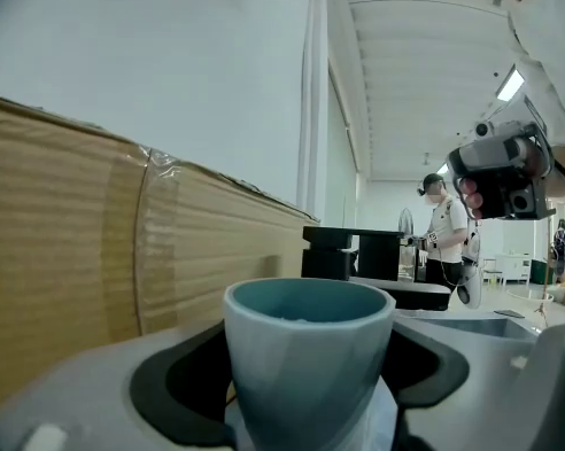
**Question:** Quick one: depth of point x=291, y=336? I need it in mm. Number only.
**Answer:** 59

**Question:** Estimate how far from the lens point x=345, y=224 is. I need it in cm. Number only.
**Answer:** 227.5

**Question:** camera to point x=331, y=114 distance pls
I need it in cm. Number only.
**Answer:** 147.7

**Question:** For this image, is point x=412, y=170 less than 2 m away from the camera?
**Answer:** no

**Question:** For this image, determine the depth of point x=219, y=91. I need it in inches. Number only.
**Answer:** 6.6

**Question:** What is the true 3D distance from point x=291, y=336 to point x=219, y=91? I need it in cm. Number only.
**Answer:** 23.4

